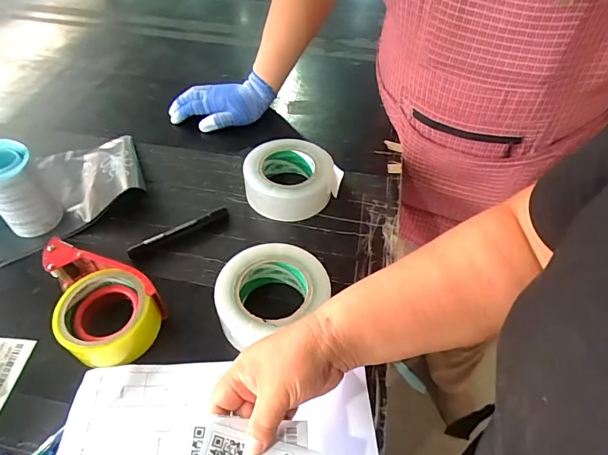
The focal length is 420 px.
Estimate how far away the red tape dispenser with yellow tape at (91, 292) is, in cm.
47.2
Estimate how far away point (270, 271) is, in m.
0.451
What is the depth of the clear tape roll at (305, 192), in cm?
60.7
